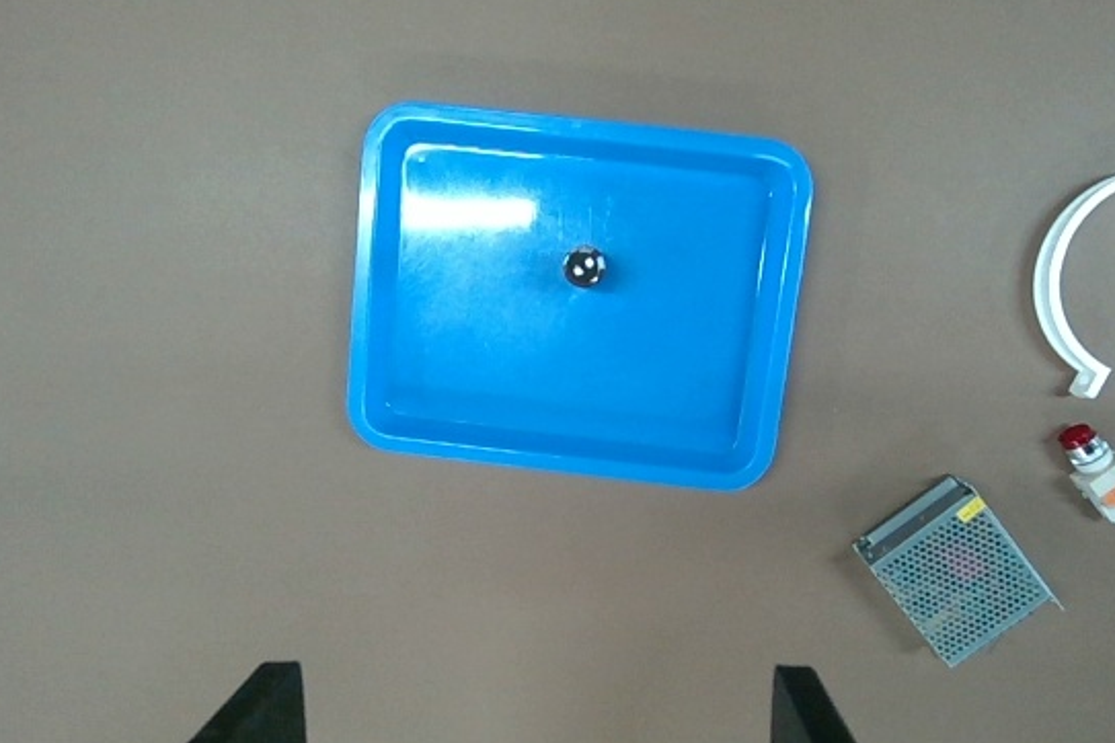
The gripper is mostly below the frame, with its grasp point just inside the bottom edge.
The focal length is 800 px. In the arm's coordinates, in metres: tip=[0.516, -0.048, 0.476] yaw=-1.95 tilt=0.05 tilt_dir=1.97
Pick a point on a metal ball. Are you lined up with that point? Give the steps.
Metal ball: at (586, 269)
Spot straight below the gripper: (596, 412)
Error right in the image ≈ -0.005 m
Error up in the image ≈ 0.111 m
Image right, in the arm's axes = (cos(yaw), sin(yaw)) = (cos(-1.95), sin(-1.95)) = (-0.370, -0.929)
Image up, in the arm's axes = (-sin(yaw), cos(yaw)) = (0.929, -0.370)
Move = error right × image right + error up × image up = -0.005 × (-0.370, -0.929) + 0.111 × (0.929, -0.370) = (0.105, -0.036) m
Goal = tip + move = (0.516, -0.048) + (0.105, -0.036) = (0.621, -0.084) m
Length of the move = √(0.105² + (-0.036)²) = 0.111 m
Lined up (within 0.02 m)? 0.111 ≥ 0.02, so no
